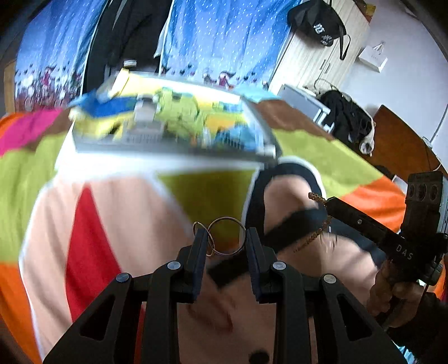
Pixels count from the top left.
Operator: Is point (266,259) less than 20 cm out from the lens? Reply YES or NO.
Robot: YES.
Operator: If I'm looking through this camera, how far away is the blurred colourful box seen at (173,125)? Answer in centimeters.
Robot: Around 27.8 cm.
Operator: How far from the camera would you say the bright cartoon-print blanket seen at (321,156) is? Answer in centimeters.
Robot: Around 41.0 cm.
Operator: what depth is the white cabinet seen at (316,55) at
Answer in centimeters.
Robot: Around 79.2 cm.
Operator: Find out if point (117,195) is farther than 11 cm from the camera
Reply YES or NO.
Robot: YES.
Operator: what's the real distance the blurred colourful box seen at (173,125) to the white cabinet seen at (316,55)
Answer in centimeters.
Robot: Around 120.0 cm.
